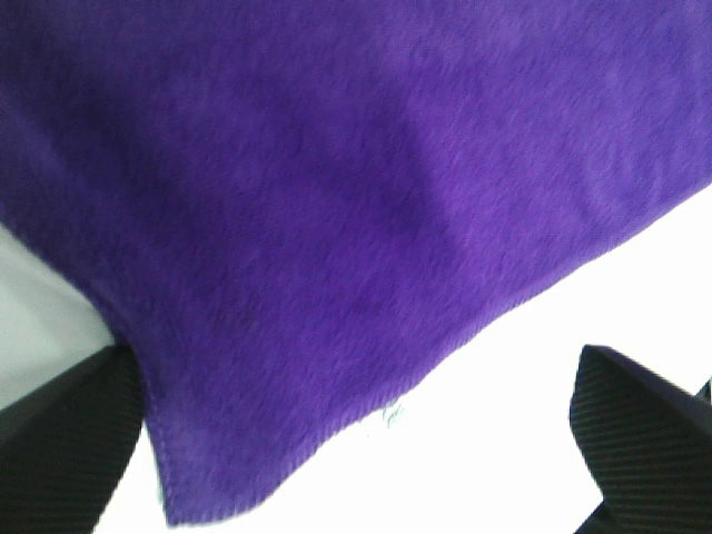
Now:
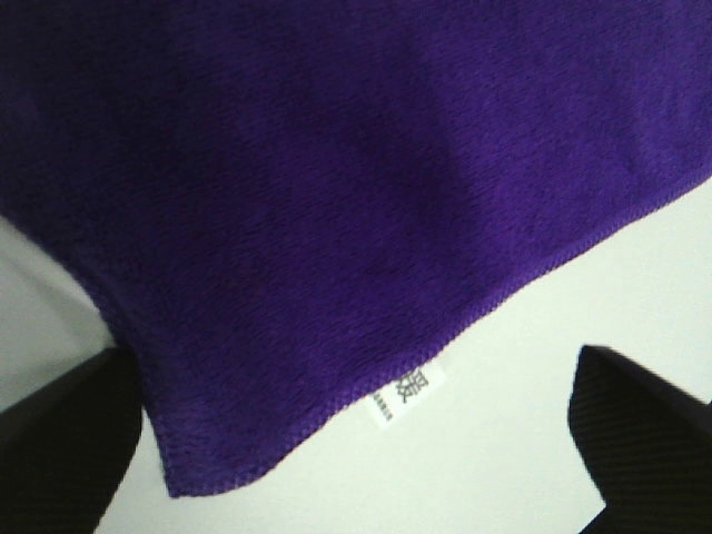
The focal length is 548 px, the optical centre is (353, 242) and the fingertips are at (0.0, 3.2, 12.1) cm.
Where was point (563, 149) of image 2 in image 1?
[524, 199]
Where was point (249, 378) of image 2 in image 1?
[248, 408]
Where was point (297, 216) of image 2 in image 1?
[290, 255]
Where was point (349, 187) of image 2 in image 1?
[337, 229]
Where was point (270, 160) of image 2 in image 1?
[265, 207]
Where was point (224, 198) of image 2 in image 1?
[223, 241]
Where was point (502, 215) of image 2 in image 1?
[473, 256]
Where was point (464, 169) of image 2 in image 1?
[439, 216]
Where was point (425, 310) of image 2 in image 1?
[407, 342]
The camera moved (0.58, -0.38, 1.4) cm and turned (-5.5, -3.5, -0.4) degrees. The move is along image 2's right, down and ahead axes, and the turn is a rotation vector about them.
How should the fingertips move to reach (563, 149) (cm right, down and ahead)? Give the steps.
Same point in image 1: (524, 199)
Lens distortion: small
Corrected for the turn = (524, 199) rotated by (5.5, 3.5, 0.4) degrees = (564, 145)
Disparity in y = 145 − 149 = -4 px, too small to triangulate
Depth by eye ≈ 15.6 cm
Right of the camera = (x − centre x) × depth / focal length = (563 − 353) × 15.6 / 548 = 6.0 cm
Down from the camera = (y − centre y) × depth / focal length = (149 − 242) × 15.6 / 548 = -2.6 cm
Offset = (right, down, depth) − fingertips = (6.0, -2.6, 15.6) − (0.0, 3.2, 12.1) = (6.0, -5.8, 3.5) cm
Is that point where the fingertips would close? no
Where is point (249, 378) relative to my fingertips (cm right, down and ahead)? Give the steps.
Same point in image 1: (248, 408)
Lens distortion: small
Corrected for the turn = (248, 408) rotated by (5.5, 3.5, 0.4) degrees = (283, 350)
Disparity in x = 283 − 249 = 34 px
Pixels from centre = 283 − 353 = -70 px
Depth = (focal length × move right − pixels from centre × move ahead) / disparity = (548 × 0.58 − (-70) × 1.4) / 34 = (317.84 − (-98)) / 34 = 415.84 / 34 = 12.2 cm
Right of the camera = (x − centre x) × depth / focal length = (249 − 353) × 12.2 / 548 = -2.3 cm
Down from the camera = (y − centre y) × depth / focal length = (378 − 242) × 12.2 / 548 = 3.0 cm
Offset = (right, down, depth) − fingertips = (-2.3, 3.0, 12.2) − (0.0, 3.2, 12.1) = (-2.3, -0.2, 0.1) cm
Is that point where the fingertips would close? maybe
